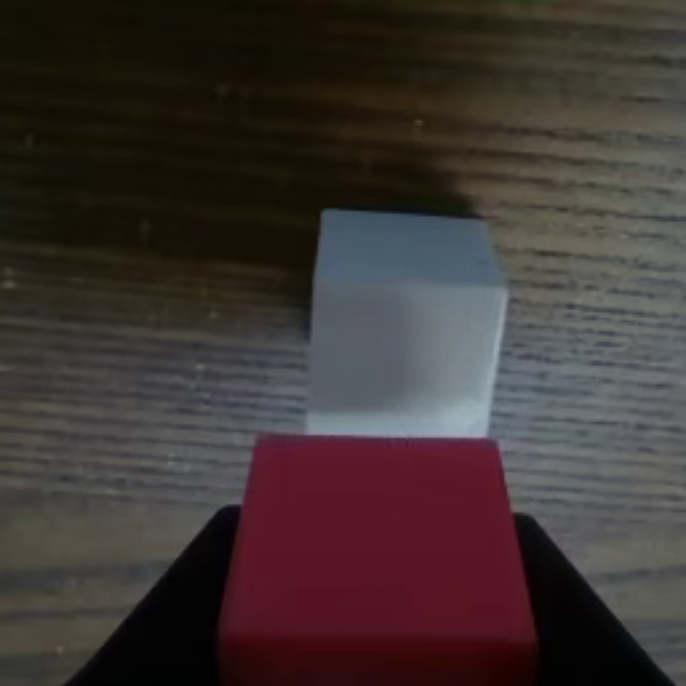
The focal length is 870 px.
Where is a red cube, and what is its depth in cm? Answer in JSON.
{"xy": [377, 628], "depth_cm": 6.9}
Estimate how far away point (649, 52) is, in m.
0.13
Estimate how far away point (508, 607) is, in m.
0.07
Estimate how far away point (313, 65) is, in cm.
12.8
